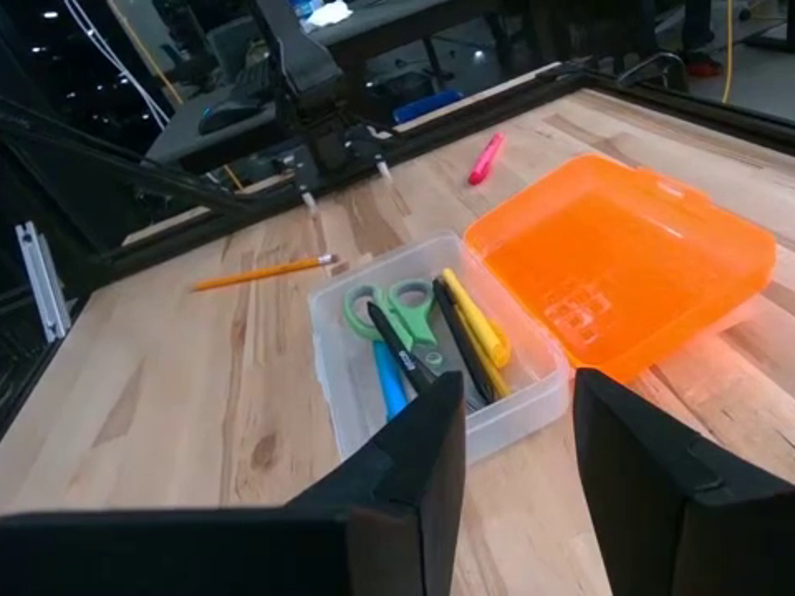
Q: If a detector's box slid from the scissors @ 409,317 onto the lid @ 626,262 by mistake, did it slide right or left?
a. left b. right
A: b. right
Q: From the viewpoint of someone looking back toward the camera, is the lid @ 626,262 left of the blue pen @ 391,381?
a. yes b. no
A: a. yes
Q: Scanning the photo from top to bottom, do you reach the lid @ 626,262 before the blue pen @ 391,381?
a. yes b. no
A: a. yes
